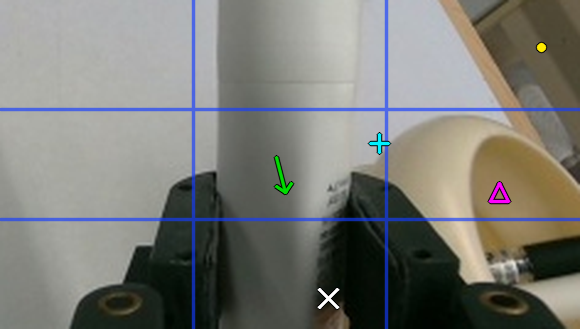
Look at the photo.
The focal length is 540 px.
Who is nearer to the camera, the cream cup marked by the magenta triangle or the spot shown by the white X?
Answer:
The spot shown by the white X
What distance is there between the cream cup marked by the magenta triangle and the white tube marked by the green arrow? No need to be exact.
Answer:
13 centimetres
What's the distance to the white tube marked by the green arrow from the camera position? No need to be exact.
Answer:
8 centimetres
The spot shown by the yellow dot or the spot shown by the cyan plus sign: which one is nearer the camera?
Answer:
The spot shown by the cyan plus sign
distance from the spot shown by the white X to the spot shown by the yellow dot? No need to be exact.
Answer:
151 centimetres
